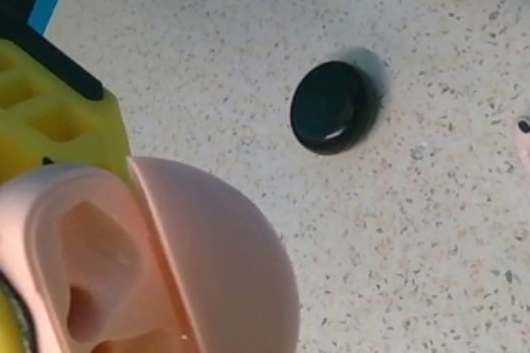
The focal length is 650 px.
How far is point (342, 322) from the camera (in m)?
0.313
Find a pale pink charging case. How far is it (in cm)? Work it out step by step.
Position in the image: (159, 276)
Edges: (1, 269), (298, 319)
Size in the image = √((298 − 1)² + (319 − 269)²) = 301 px
Physical size ≈ 4.3 cm
Distance from the camera = focal length × physical size ÷ size in the image = 650 × 4.3 ÷ 301 = 9.3 cm
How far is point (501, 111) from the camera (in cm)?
28.1
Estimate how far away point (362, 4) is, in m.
0.352
